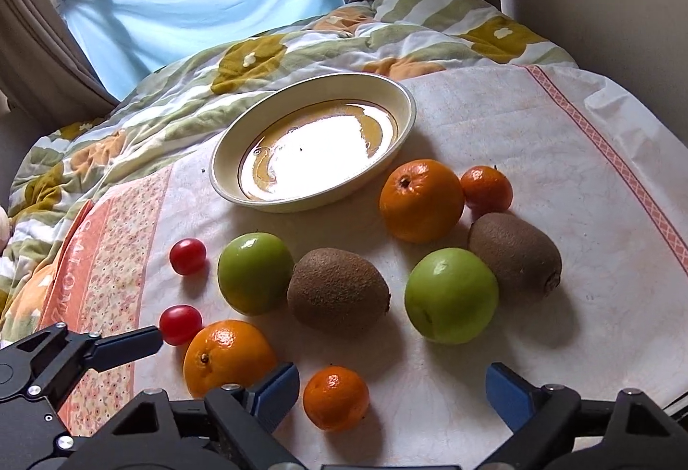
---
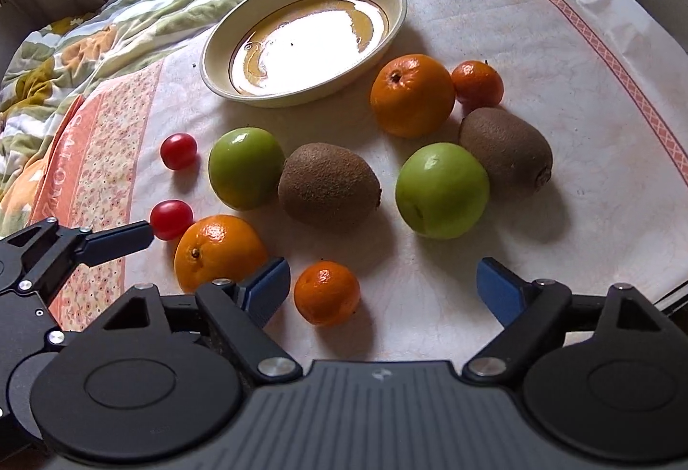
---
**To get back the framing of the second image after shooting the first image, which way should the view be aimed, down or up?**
down

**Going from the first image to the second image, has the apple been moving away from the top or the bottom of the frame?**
the bottom

